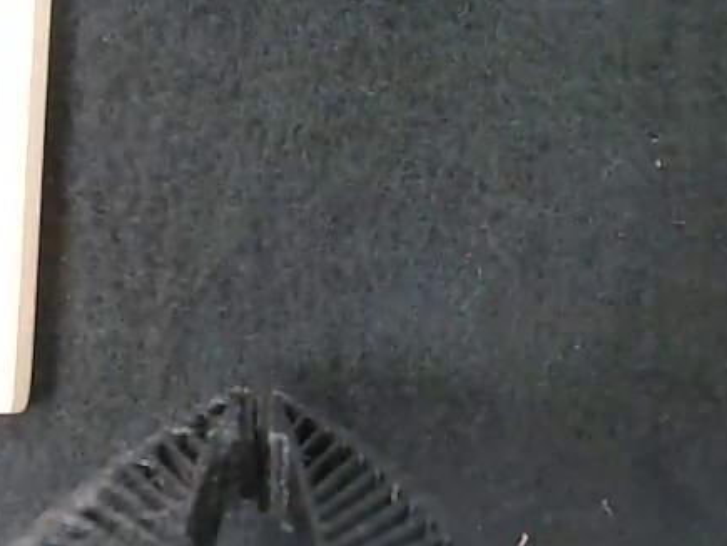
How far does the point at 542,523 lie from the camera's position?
0.527ft

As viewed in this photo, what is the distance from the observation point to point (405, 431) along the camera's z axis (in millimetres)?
159

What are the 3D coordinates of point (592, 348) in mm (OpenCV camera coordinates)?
(48, 16, 164)

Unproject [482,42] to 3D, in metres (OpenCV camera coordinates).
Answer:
(0.025, -0.049, 0.167)

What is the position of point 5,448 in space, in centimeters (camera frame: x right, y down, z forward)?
(-7.4, 3.6, 15.2)

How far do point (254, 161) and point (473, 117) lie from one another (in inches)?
1.87

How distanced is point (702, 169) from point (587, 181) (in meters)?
0.03

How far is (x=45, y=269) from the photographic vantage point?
155mm

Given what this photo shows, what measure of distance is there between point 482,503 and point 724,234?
7.7cm

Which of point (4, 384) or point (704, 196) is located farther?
point (704, 196)

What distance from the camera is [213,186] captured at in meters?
0.16

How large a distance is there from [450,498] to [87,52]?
0.397ft

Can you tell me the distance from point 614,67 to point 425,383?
7.9 cm

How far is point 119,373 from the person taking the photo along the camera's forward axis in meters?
0.15

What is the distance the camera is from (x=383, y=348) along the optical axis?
0.526ft

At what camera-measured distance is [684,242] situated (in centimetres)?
16.8

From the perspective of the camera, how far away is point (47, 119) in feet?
0.51

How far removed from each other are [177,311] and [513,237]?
0.239ft

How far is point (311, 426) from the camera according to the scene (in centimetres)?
12.1
